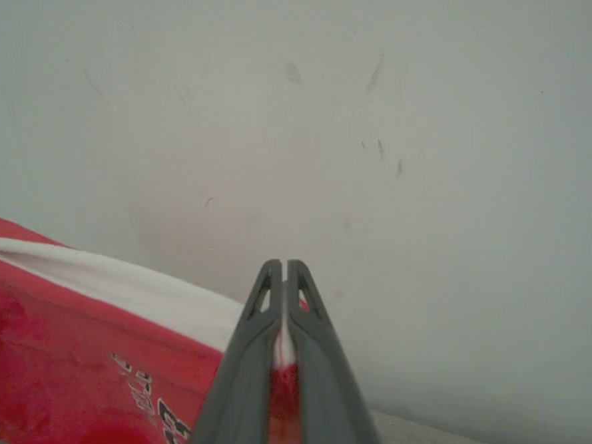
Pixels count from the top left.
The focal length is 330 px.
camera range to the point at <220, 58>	253 mm
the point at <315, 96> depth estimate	253 mm
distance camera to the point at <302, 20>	229 mm
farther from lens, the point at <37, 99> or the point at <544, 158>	The point at <37, 99>
